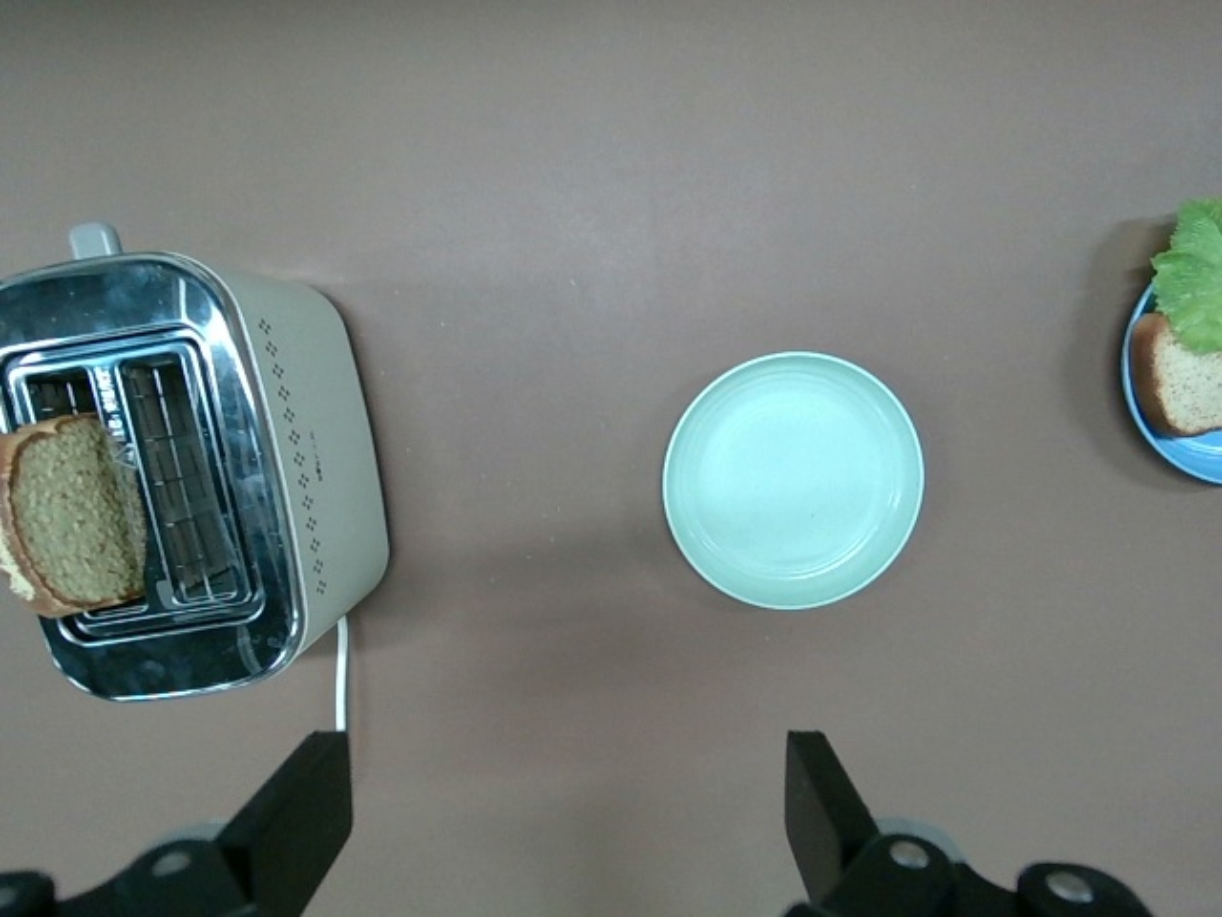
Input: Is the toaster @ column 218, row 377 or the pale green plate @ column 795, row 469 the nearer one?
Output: Looks like the toaster.
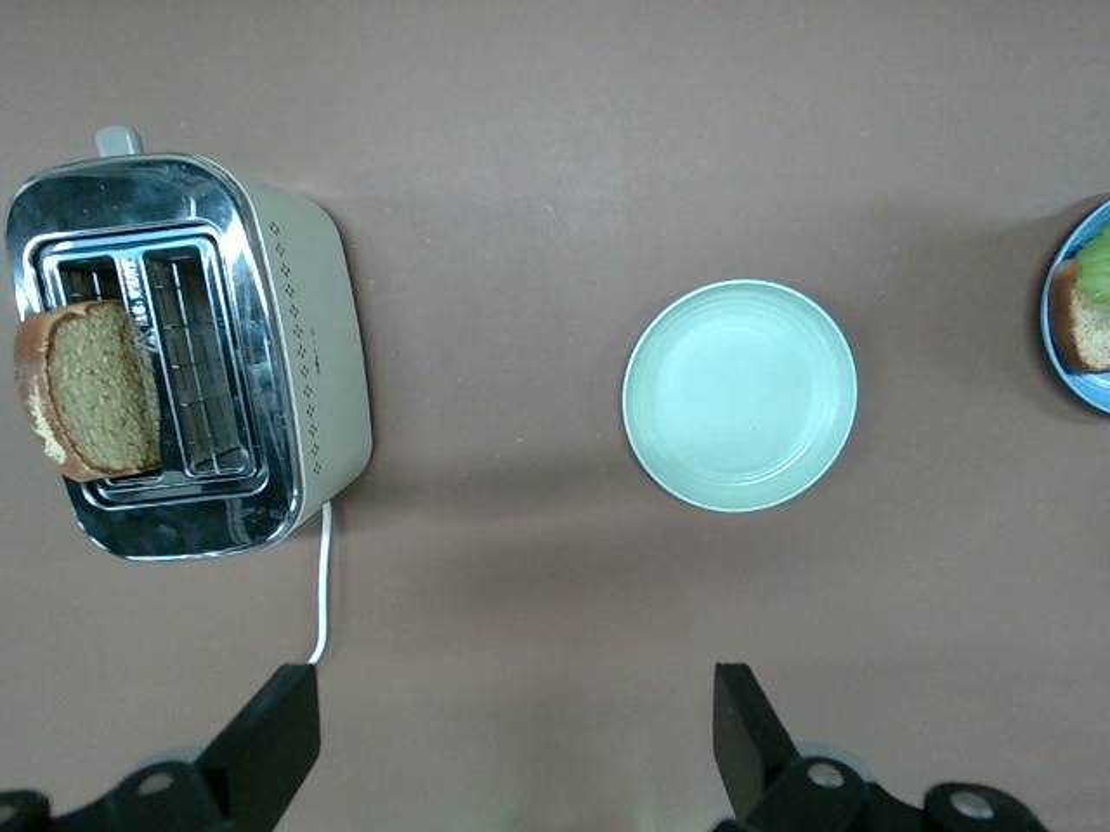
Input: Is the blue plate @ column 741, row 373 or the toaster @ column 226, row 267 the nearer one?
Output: Looks like the toaster.
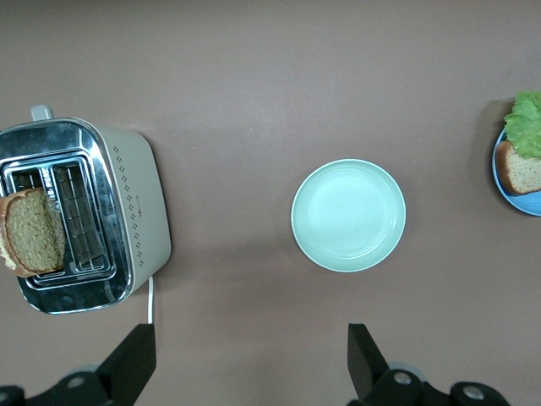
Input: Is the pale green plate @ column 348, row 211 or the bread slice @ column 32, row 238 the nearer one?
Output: Looks like the bread slice.
